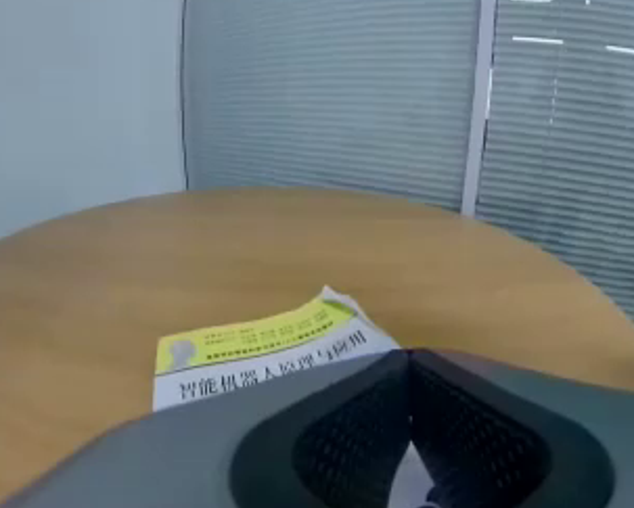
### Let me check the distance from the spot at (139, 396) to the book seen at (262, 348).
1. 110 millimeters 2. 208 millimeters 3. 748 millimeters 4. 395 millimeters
1

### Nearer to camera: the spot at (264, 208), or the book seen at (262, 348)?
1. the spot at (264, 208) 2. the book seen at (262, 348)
2

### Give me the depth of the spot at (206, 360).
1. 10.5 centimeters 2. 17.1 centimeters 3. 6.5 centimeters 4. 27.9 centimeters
4

